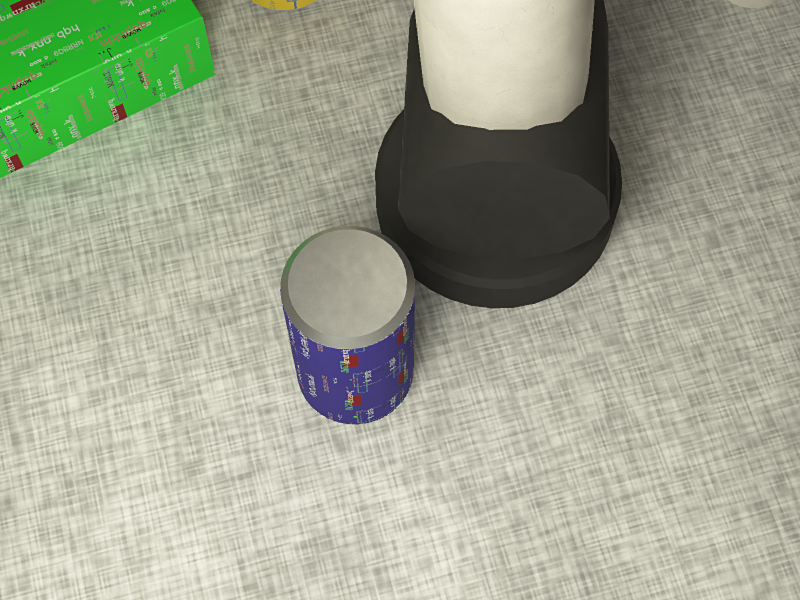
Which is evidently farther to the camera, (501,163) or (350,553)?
(350,553)

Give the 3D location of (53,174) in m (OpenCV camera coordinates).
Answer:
(-0.210, -0.076, 0.826)

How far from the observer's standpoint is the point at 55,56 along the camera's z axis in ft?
2.581

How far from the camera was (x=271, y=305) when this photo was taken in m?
0.790

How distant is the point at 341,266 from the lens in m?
0.665

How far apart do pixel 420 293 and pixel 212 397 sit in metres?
0.134

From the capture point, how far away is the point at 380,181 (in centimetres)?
78.5

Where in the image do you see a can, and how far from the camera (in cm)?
(350, 323), 65.3 cm

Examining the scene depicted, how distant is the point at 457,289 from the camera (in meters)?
0.771

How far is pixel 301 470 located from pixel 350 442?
0.031 metres

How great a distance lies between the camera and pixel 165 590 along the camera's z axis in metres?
0.724

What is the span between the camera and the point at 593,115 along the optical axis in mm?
689

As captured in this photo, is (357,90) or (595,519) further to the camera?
(357,90)

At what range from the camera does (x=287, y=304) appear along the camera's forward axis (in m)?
0.659

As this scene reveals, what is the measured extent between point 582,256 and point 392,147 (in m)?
0.128

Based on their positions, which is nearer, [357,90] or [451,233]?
[451,233]

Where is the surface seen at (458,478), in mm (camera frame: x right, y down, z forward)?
(32, 98, 748)

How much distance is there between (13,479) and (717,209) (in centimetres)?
43.6
